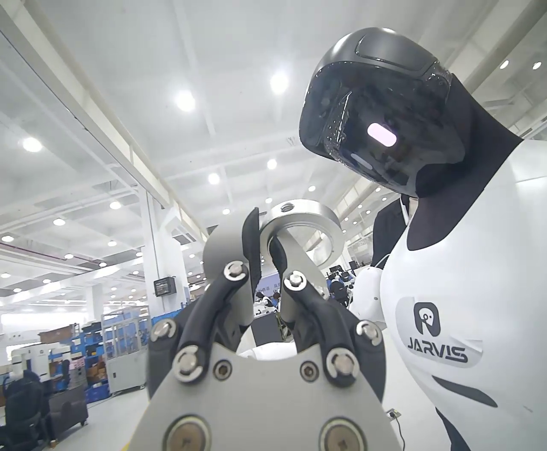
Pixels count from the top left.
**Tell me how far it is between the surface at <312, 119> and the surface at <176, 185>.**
637 cm.

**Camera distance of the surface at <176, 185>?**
594 cm.

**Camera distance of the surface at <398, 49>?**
22 cm.

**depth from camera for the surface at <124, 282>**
706 cm.

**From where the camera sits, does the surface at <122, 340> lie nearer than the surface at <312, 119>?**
No.

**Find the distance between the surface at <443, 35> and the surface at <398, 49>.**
676 cm.

